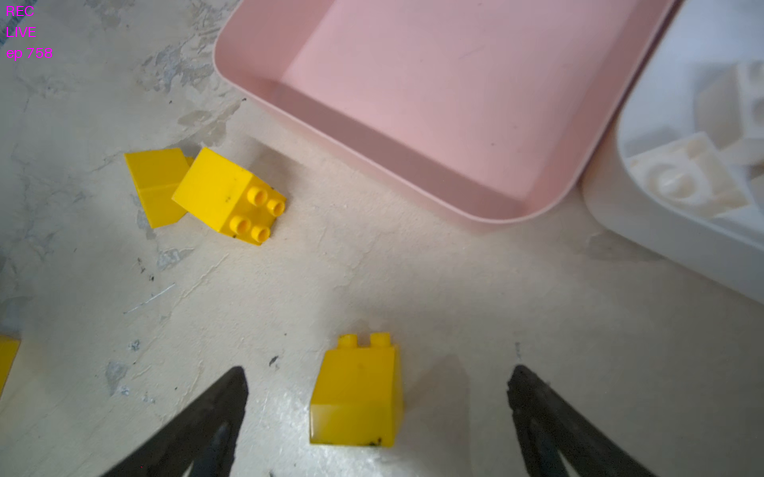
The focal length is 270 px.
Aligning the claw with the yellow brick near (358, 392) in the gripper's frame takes 7 millimetres left and 8 millimetres down.
